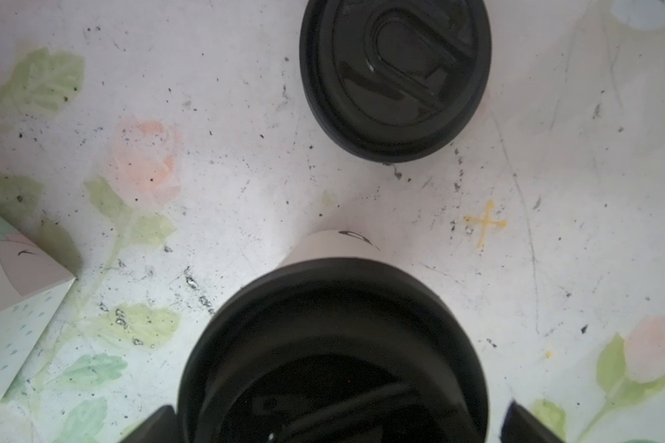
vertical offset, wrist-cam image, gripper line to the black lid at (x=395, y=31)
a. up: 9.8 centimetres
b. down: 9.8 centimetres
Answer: a. up: 9.8 centimetres
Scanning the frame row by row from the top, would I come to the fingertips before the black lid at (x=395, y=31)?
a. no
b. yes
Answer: a. no
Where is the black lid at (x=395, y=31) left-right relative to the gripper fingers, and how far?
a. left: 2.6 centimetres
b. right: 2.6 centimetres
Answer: b. right: 2.6 centimetres
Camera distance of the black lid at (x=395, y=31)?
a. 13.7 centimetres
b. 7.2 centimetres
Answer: a. 13.7 centimetres
